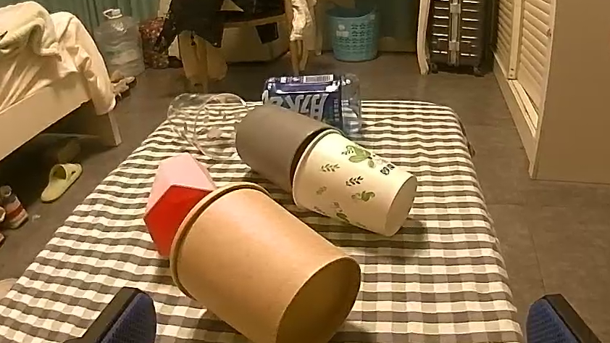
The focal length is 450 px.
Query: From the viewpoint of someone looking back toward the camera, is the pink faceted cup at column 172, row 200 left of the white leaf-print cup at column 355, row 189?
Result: No.
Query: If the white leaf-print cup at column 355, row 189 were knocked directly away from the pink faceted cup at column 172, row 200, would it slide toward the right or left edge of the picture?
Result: Right.
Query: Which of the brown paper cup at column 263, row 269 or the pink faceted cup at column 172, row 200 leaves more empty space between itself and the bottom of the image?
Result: The pink faceted cup.
